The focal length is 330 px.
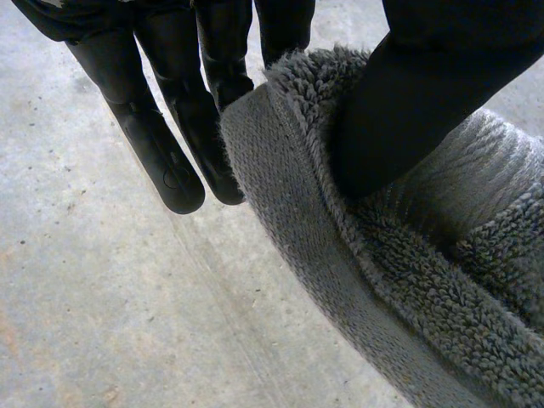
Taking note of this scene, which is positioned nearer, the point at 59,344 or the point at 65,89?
the point at 59,344

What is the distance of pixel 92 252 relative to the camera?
661 mm

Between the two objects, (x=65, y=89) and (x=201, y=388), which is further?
(x=65, y=89)

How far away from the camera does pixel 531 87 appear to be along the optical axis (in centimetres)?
120.9

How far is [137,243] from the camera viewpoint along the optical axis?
68.9 centimetres

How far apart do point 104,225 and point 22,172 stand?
0.654ft

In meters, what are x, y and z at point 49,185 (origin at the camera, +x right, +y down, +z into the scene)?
(-0.462, -0.044, 0.684)

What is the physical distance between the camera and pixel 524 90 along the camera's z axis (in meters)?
1.194

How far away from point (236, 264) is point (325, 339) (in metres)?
0.250

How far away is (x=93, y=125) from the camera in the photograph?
754mm

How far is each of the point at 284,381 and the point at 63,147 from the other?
679 mm

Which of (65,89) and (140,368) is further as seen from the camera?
(65,89)

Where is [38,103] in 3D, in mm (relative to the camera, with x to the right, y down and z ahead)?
(-524, -232, 739)

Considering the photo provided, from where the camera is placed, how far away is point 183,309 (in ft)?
2.185

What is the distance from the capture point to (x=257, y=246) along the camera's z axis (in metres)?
0.751

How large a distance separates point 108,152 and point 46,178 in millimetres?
133

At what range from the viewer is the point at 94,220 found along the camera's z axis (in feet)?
2.240

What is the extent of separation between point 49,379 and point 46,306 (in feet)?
0.411

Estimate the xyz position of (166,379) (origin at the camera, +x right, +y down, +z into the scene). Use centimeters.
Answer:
(-19.8, 32.1, 61.6)

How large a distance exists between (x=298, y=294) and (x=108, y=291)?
38.8 centimetres

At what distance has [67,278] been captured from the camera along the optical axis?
634 mm
